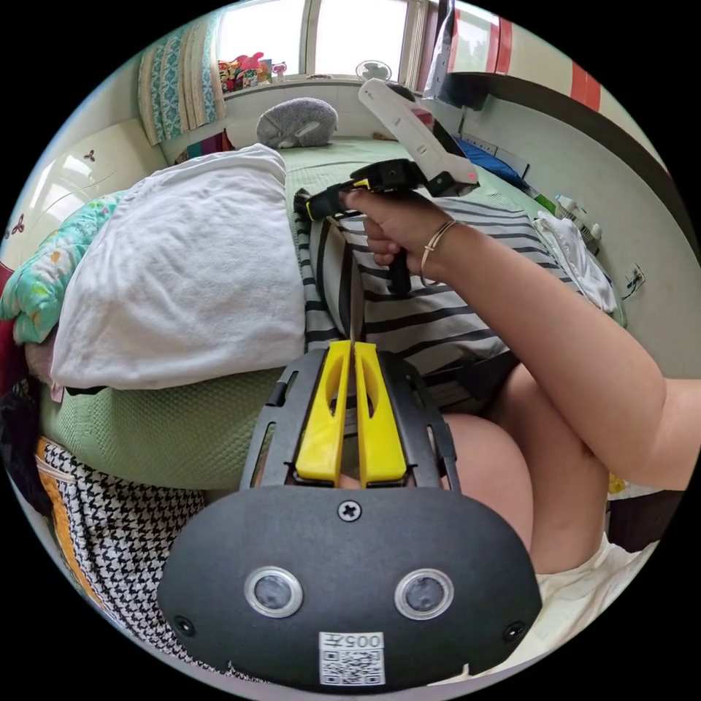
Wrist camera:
point (x=318, y=228) observed depth - 214 mm
depth gap point (x=255, y=180) vs point (x=380, y=425) - 114 mm
viewer distance to point (x=200, y=268) - 141 mm
point (x=207, y=302) distance from lens - 143 mm
depth order point (x=410, y=433) vs point (x=437, y=315) - farther - point (x=437, y=315)
